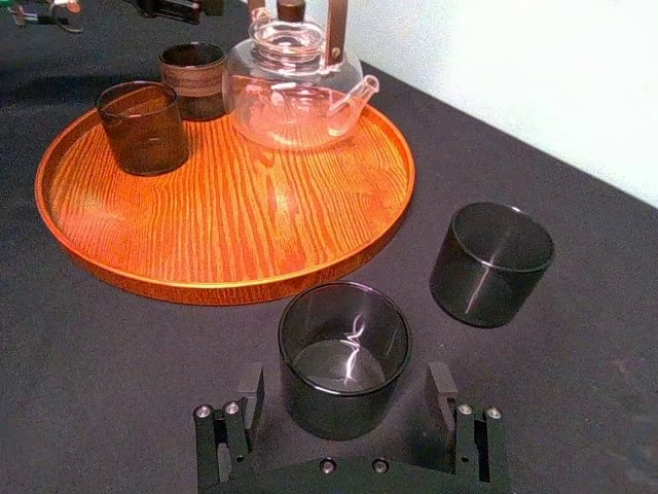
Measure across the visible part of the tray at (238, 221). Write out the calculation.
Physical size ~ 28.6 cm
Edge pixels: (37, 208), (409, 204)
Apparent size = sqrt((409 - 37)**2 + (208 - 204)**2) = 372 px
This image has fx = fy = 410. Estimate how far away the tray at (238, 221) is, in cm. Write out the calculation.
Distance from the camera = focal length * physical size / apparent size = 410 * 28.6 / 372 = 31.5 cm
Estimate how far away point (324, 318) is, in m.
0.244
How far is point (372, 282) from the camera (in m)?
0.295
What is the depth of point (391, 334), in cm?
22.9
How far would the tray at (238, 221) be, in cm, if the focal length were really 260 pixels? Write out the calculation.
Distance from the camera = focal length * physical size / apparent size = 260 * 28.6 / 372 = 20.0 cm
